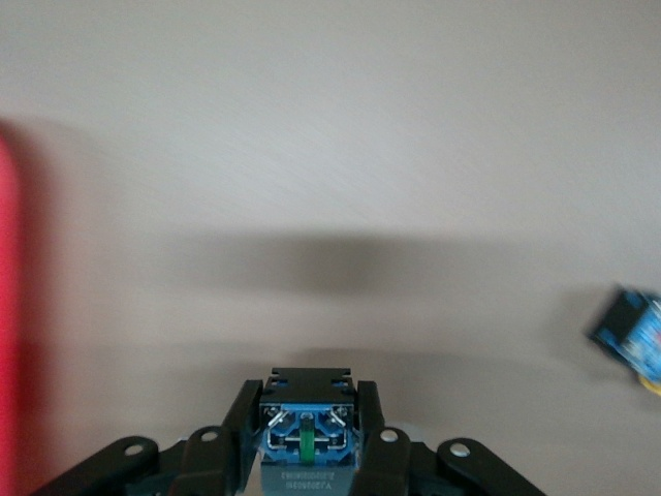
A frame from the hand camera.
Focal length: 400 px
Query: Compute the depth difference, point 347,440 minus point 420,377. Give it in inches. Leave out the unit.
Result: -3
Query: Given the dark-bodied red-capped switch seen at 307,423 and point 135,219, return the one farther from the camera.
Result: point 135,219
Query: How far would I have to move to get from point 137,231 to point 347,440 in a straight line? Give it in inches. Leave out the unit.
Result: 6
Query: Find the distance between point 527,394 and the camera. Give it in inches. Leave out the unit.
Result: 8
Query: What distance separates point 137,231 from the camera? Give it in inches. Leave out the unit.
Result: 8
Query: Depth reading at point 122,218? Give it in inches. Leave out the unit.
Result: 8
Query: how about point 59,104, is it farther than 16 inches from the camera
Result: Nope
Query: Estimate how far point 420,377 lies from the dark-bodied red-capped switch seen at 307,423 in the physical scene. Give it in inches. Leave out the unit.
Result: 4
